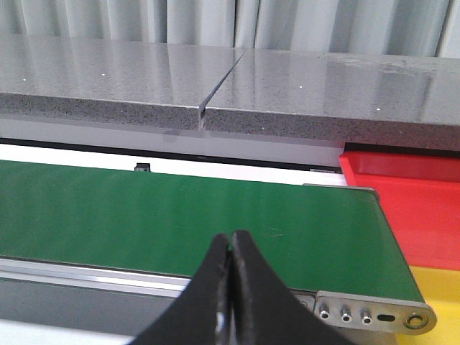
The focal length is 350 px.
Coming at the green conveyor belt at (325, 237) from the side opposite the gripper: is that from the right or left in the image?
Right
Which vertical rule-of-thirds line is the green conveyor belt at (325, 237) farther from: left or right?
Left
